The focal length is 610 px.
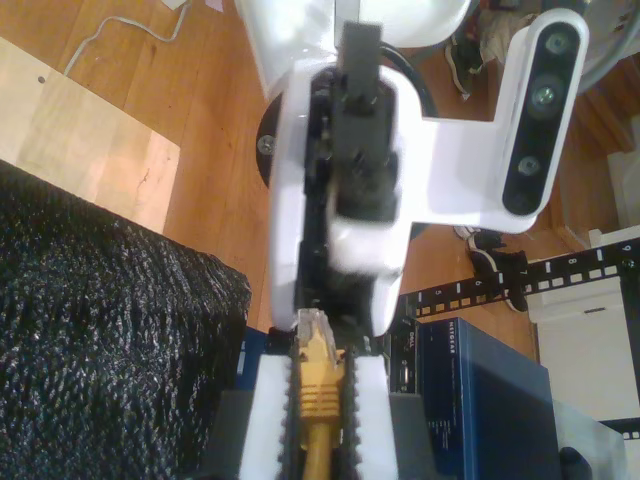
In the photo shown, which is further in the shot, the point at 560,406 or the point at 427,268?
the point at 427,268

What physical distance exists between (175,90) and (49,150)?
1401 millimetres

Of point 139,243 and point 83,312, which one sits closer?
point 83,312

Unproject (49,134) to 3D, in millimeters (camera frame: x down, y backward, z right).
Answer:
(-111, -659, -298)

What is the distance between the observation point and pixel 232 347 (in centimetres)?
66.2

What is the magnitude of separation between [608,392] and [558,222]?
98.8cm

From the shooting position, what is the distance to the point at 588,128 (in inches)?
174.60

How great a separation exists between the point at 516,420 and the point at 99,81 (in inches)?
61.03

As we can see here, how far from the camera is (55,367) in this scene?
0.509m

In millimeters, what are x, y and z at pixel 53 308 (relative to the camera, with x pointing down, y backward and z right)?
(60, -517, -231)

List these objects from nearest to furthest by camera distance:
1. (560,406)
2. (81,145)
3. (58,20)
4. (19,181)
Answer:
1. (19,181)
2. (81,145)
3. (560,406)
4. (58,20)

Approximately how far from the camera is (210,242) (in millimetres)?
1940

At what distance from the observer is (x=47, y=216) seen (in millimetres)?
533

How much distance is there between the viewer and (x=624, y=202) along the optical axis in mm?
4220

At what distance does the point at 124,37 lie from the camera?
6.154 ft

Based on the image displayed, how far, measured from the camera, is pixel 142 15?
1.967 m

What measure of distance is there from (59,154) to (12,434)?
310 mm

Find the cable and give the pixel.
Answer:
[317,400]
